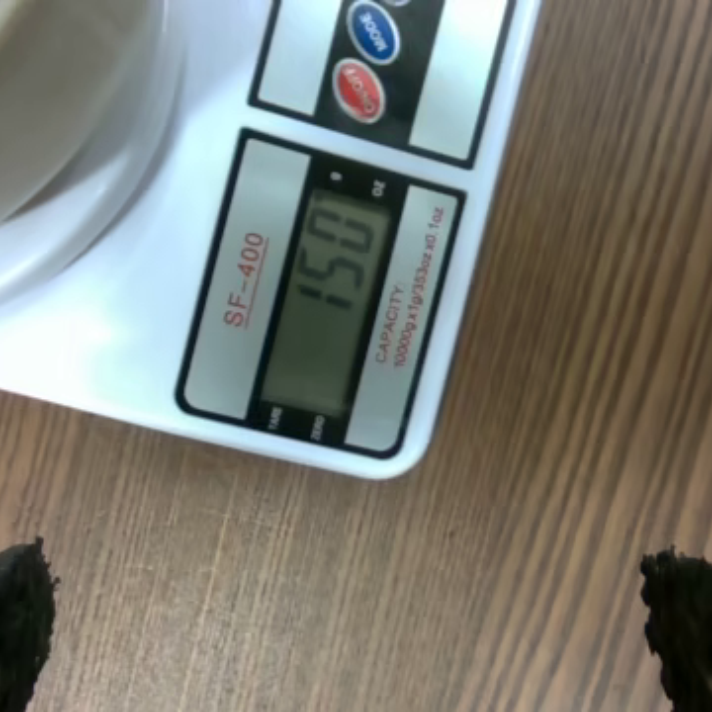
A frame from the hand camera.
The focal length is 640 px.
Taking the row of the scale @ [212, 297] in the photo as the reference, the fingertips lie below it.
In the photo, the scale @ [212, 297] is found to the left of the gripper.
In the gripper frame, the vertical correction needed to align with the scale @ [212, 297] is 1.9 centimetres up.
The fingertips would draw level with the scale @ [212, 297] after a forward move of 7.0 centimetres.
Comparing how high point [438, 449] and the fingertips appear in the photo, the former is higher.
